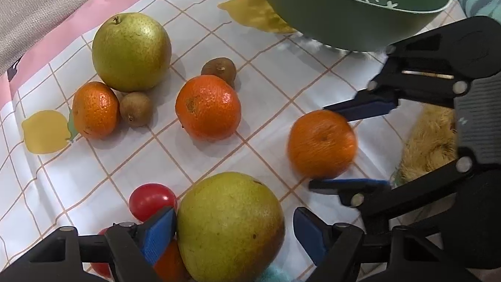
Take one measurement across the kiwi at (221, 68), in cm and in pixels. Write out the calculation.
True size ≈ 2.5 cm
Edge pixels: (206, 62), (236, 75)
Apparent size = √((236 - 206)² + (75 - 62)²) = 33 px
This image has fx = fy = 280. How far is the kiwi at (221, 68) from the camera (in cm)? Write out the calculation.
Depth = focal length × true size / apparent size = 280 × 2.5 / 33 = 21.2 cm
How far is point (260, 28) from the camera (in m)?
0.236
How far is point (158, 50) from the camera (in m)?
0.187
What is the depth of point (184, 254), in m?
0.132
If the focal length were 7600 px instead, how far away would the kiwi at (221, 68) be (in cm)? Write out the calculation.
Depth = focal length × true size / apparent size = 7600 × 2.5 / 33 = 575.8 cm
